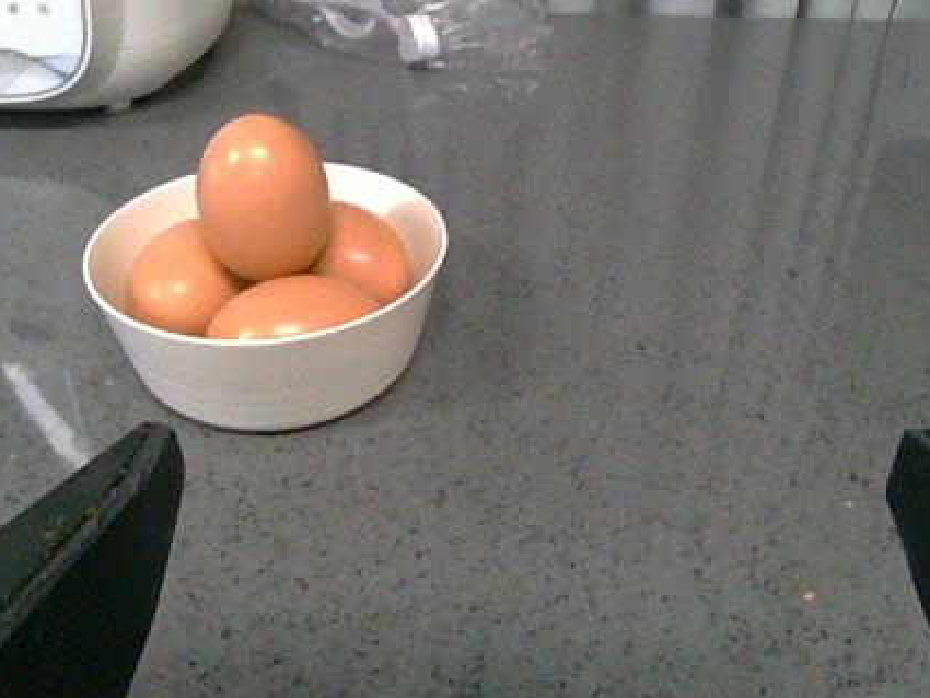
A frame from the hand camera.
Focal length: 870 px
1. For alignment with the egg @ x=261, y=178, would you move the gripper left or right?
left
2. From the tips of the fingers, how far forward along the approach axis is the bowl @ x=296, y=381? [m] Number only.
0.128
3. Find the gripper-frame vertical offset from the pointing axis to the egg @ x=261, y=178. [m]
down 0.043
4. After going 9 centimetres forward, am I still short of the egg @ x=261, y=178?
yes
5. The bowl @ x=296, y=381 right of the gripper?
no
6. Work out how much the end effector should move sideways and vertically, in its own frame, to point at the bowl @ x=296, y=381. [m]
left 0.054, down 0.091
